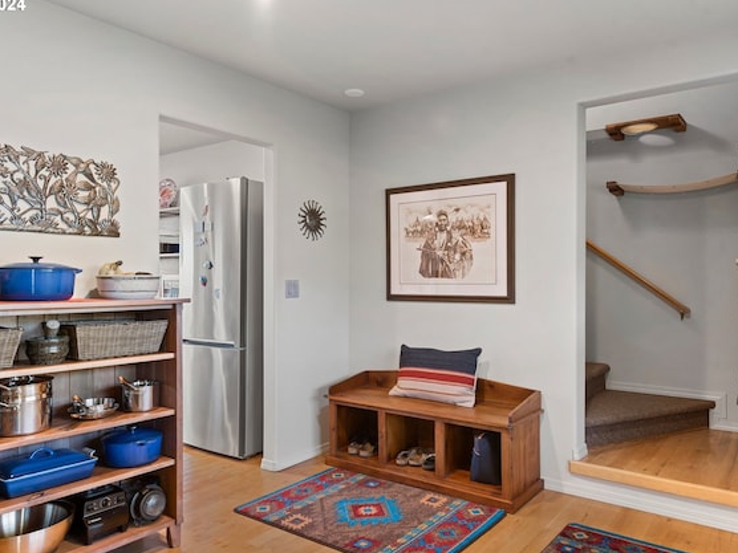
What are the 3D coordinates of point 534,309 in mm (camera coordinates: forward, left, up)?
(3503, -1021, -205)

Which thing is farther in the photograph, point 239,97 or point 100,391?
point 239,97

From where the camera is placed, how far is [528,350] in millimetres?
3524

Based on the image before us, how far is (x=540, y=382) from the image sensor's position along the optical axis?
3.48 metres

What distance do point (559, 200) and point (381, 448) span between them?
6.21ft

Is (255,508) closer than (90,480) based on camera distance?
No

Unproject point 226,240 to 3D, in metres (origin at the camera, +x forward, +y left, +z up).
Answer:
(4.14, 1.02, 0.26)

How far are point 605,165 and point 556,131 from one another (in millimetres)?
1508

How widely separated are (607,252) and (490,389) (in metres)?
1.82

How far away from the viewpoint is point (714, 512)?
2.85m

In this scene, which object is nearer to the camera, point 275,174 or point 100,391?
point 100,391

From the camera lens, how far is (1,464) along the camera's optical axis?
2.37 m

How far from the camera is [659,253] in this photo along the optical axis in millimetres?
4418

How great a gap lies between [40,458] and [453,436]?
215cm

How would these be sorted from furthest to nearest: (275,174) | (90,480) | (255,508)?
1. (275,174)
2. (255,508)
3. (90,480)

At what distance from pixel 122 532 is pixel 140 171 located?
1.74m

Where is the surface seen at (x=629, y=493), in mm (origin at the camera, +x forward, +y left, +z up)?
(3110, -1439, -1201)

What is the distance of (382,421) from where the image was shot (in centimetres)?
361

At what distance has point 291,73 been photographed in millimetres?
3595

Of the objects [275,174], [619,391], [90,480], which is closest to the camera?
[90,480]

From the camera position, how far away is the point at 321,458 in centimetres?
411

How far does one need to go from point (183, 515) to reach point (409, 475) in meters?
1.30

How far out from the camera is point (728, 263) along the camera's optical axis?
411 cm
